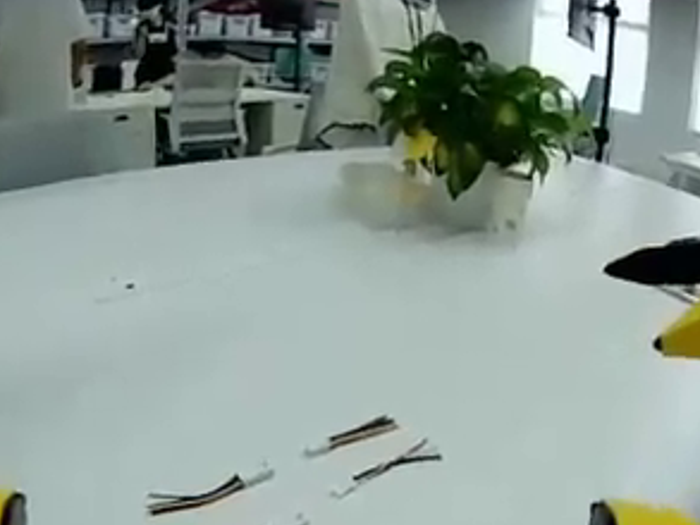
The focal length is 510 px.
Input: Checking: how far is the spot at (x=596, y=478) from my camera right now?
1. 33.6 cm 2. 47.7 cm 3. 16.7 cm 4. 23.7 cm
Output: 1
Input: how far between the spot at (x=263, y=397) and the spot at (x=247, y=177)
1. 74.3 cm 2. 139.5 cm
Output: 1
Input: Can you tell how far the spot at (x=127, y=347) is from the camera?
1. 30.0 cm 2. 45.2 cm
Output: 2
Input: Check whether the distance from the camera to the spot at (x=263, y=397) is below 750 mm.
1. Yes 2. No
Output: 1
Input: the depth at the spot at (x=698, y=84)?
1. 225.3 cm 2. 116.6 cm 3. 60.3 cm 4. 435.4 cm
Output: 4
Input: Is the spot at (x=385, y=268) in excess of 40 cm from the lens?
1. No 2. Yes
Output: 2
